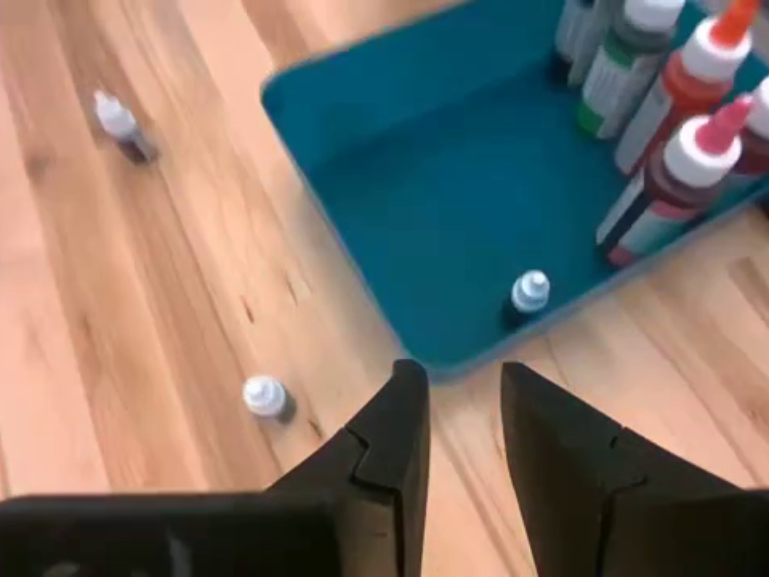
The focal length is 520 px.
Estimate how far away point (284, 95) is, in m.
0.286
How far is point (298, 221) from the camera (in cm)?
31.7
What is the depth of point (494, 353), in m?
0.267
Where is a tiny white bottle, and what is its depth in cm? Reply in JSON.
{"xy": [119, 125], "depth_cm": 30.5}
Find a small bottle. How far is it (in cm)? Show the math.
Position in the image: (672, 191)
Edges: (654, 153), (707, 207)
Span in the image = sqrt((707 - 654)^2 + (207 - 153)^2) = 76 px
True span: about 3.5 cm
Distance from the camera = focal length * true span / span in the image = 520 * 3.5 / 76 = 23.9 cm
